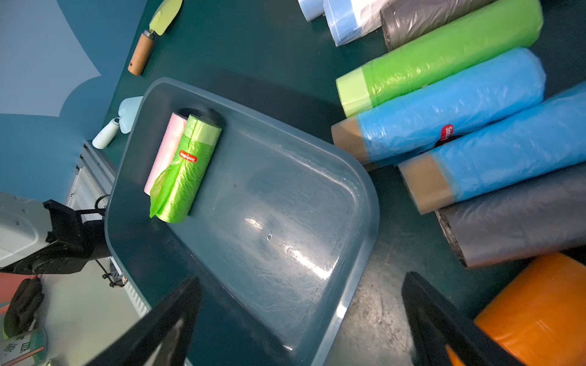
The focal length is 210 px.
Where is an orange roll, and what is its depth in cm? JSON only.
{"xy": [534, 319], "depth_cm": 13.3}
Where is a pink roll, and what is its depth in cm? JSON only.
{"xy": [178, 122], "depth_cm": 30.9}
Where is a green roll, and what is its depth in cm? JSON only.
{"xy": [503, 26], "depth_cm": 15.3}
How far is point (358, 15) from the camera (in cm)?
21.0
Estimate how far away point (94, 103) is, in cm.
51.2
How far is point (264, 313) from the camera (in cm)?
25.8
